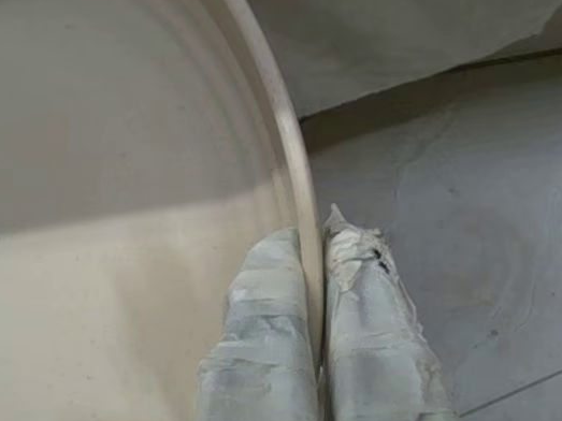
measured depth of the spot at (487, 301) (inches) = 25.8
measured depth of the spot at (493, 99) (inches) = 26.1
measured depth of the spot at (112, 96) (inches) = 6.8
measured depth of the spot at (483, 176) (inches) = 26.1
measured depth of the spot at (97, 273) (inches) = 7.0
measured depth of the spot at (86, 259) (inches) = 7.1
